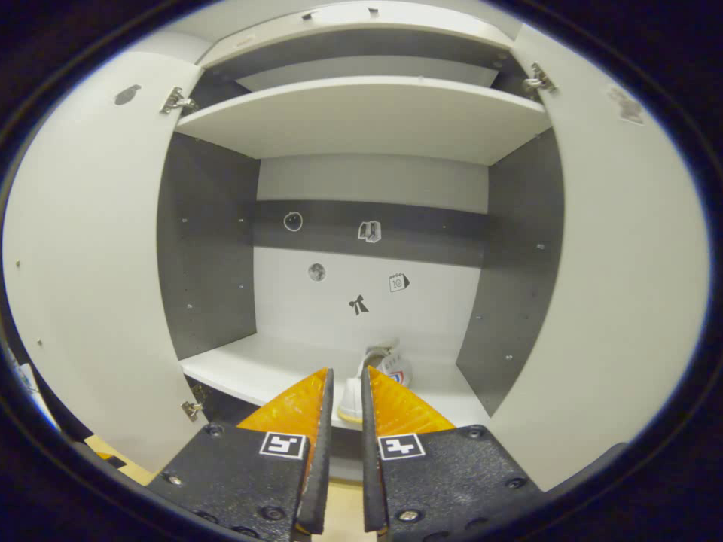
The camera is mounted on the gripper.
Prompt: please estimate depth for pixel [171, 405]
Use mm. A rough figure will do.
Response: Approximately 232 mm

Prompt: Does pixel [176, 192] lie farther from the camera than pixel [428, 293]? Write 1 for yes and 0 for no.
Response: 0

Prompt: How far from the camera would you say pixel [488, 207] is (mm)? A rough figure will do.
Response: Approximately 395 mm

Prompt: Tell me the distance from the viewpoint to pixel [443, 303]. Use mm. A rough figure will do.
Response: Approximately 456 mm

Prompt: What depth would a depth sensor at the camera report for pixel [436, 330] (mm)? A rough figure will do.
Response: Approximately 470 mm

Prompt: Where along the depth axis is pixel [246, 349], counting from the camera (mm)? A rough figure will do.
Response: Approximately 429 mm

